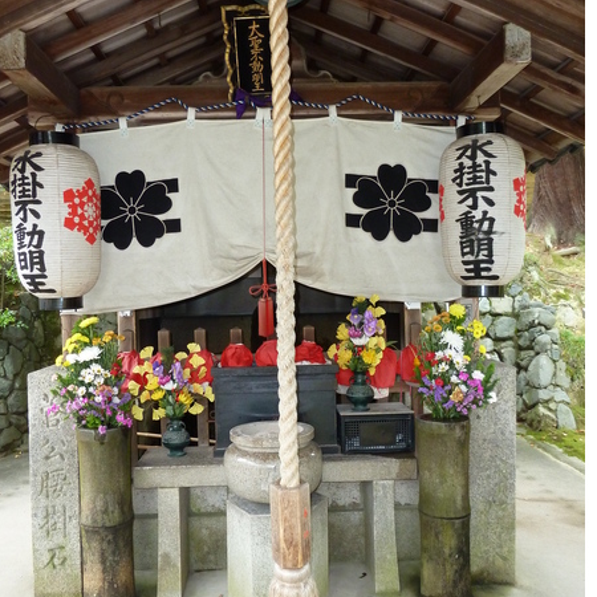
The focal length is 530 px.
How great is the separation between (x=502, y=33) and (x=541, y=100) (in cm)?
177

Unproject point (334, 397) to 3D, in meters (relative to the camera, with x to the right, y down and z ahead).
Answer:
(0.33, 0.91, 4.89)

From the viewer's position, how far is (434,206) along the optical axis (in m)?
5.42

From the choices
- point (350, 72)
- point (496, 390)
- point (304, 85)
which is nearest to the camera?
point (496, 390)

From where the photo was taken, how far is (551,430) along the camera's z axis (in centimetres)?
995

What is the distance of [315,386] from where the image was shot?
484 cm

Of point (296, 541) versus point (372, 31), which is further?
point (372, 31)

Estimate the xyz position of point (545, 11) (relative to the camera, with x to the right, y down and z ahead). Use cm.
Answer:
(190, -220, 412)

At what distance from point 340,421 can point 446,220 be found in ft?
6.85

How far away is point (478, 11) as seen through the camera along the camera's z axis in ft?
14.2

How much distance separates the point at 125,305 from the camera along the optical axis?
5220mm

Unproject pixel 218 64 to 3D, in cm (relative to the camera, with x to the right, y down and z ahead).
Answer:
(-103, -299, 676)

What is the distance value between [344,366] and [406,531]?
167 centimetres

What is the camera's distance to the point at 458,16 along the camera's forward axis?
4.84 metres

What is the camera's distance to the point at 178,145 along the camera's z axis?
17.1ft

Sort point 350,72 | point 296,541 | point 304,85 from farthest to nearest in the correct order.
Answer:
point 350,72
point 304,85
point 296,541

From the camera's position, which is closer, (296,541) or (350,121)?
(296,541)

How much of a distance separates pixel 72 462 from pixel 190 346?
1414mm

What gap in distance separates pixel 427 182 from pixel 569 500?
4.36 m

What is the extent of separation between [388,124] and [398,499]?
12.1 feet

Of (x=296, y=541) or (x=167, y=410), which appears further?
(x=167, y=410)

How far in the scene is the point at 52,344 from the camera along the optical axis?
1039 cm

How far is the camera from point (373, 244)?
5371 millimetres
